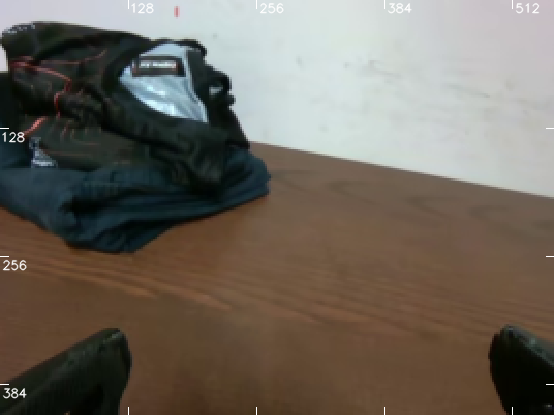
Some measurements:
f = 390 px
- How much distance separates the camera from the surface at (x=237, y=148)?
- 432mm
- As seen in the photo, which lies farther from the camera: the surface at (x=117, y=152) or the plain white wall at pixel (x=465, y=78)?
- The plain white wall at pixel (x=465, y=78)
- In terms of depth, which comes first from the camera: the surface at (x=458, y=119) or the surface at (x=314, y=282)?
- The surface at (x=314, y=282)
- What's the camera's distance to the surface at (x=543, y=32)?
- 492mm
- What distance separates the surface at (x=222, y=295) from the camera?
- 334mm
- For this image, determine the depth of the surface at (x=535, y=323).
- 348mm
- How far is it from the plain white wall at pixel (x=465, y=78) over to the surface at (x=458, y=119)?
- 60mm
